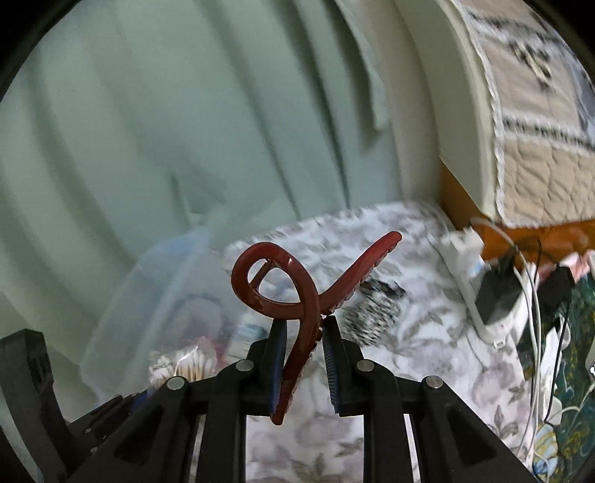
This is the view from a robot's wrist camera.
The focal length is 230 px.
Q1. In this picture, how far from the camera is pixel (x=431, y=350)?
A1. 23.8 cm.

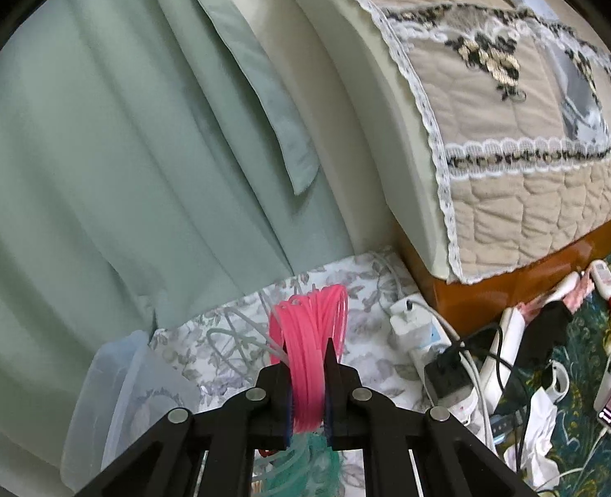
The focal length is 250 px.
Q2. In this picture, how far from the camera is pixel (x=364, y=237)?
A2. 48.9 cm.

